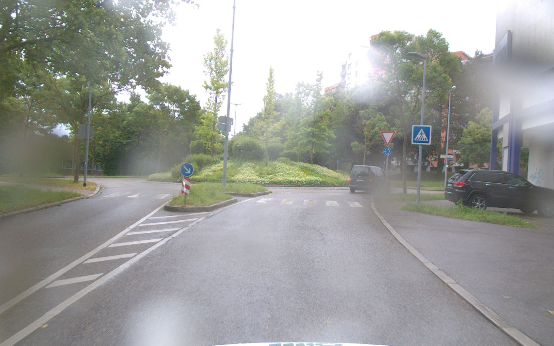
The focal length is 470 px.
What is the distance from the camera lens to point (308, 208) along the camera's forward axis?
59.6ft

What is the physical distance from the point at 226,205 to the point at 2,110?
24.9 feet

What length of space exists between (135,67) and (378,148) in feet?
32.6

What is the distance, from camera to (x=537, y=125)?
23.1m

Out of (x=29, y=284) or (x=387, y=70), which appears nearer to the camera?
(x=29, y=284)

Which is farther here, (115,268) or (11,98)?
(11,98)

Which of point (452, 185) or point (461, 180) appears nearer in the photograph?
point (461, 180)

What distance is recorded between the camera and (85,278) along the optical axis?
6.42 metres

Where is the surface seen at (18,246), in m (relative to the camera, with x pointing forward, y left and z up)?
(8.88, 5.02, -1.38)

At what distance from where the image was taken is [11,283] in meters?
6.12

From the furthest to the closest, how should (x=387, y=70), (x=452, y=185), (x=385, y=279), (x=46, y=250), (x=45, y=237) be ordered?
(x=387, y=70) > (x=452, y=185) > (x=45, y=237) > (x=46, y=250) > (x=385, y=279)

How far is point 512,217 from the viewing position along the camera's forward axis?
17408 mm

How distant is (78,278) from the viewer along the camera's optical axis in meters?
6.50

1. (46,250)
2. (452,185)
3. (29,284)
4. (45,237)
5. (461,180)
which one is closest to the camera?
(29,284)

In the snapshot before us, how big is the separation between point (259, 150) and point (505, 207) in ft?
80.3

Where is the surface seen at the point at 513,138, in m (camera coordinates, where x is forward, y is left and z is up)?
(24.90, -12.39, 1.60)

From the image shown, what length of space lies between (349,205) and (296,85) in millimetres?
30251

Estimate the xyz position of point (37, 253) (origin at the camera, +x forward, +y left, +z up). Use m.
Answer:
(8.15, 4.27, -1.38)

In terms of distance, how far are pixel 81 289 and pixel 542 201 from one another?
63.1 ft

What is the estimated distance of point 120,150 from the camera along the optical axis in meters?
62.6

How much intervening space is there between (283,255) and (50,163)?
153 ft

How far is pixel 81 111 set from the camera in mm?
27089

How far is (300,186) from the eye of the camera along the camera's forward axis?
35425 mm
